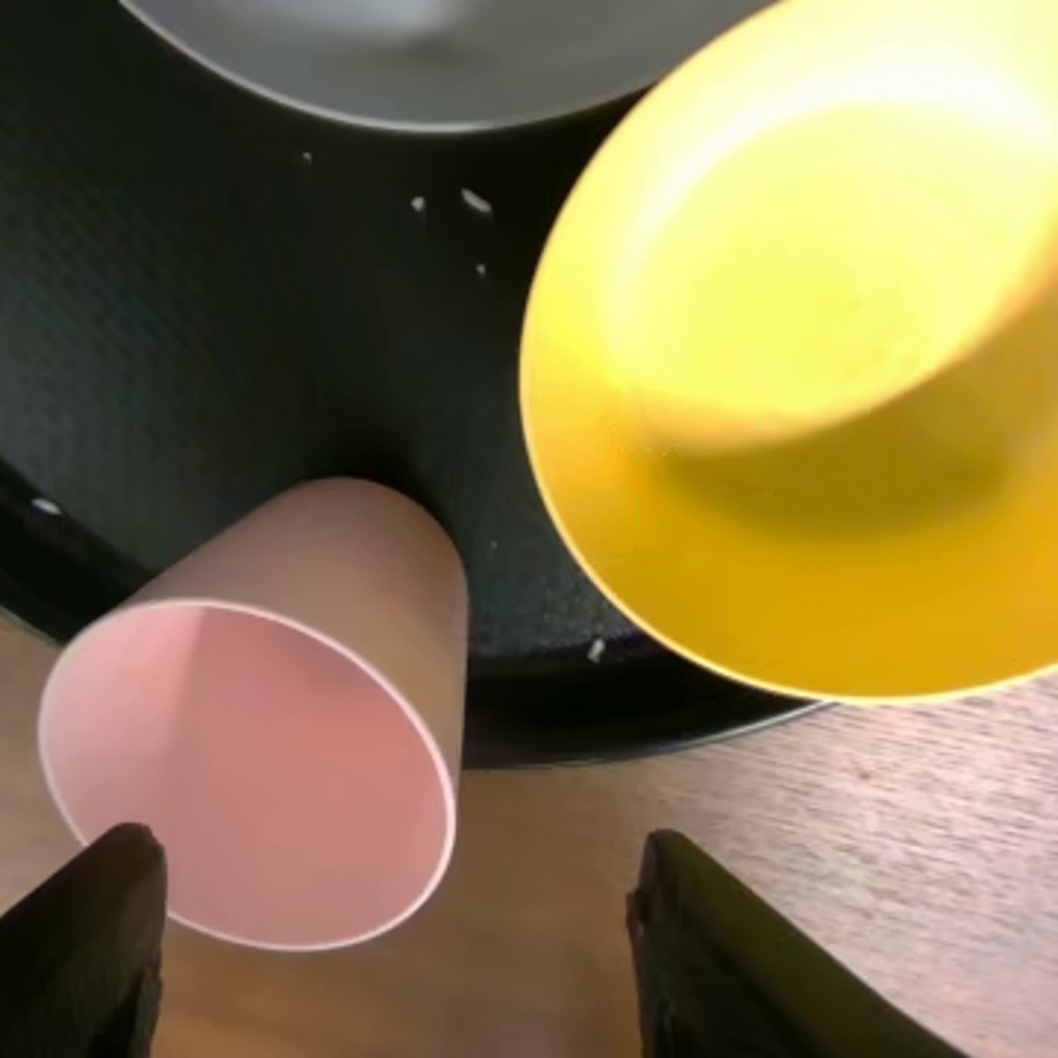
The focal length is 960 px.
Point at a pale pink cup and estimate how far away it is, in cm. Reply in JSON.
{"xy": [254, 703], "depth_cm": 21.6}
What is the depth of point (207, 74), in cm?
20.0
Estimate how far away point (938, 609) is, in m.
0.181
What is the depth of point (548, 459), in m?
0.169
